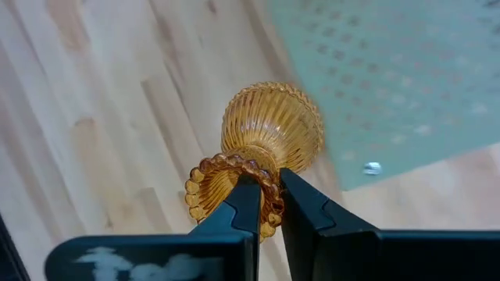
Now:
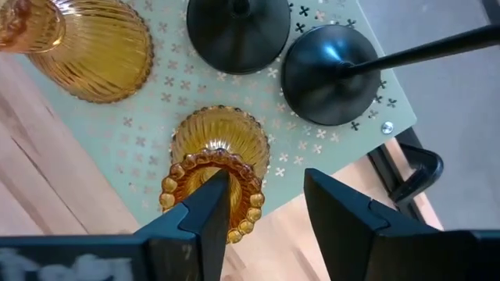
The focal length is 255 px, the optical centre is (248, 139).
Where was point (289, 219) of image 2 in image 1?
[422, 198]
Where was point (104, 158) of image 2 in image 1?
[300, 54]
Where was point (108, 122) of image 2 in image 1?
[314, 15]
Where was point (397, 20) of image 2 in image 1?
out of view
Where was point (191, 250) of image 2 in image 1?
on the gripper
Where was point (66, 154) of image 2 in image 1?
[205, 84]
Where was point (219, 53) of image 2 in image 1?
out of view
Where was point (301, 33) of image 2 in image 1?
out of view
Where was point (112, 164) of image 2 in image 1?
[307, 62]
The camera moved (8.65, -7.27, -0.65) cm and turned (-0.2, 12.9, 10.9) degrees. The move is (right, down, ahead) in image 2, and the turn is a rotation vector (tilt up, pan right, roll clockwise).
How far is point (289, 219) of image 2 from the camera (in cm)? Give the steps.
Match in image 1: (422, 198)
Lens distortion: small
With the camera's turn undone = (422, 198) rotated by (0.2, -12.9, -10.9) degrees = (355, 165)
Parallax in x = 355 - 289 = 66 px
Pixels from centre = 355 - 248 = 107 px
Depth = (focal length * move right - pixels from centre * move ahead) / parallax = (255 * 8.65 - 107 * (-0.65)) / 66 = (2205.75 - (-69.55)) / 66 = 2275.3 / 66 = 34.5 cm
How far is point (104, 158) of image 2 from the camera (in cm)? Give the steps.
Match in image 1: (300, 54)
Lens distortion: small
With the camera's turn undone = (300, 54) rotated by (0.2, -12.9, -10.9) degrees = (225, 51)
Parallax in x = 225 - 104 = 121 px
Pixels from centre = 225 - 248 = -23 px
Depth = (focal length * move right - pixels from centre * move ahead) / parallax = (255 * 8.65 - (-23) * (-0.65)) / 121 = (2205.75 - 14.95) / 121 = 2190.8 / 121 = 18.1 cm
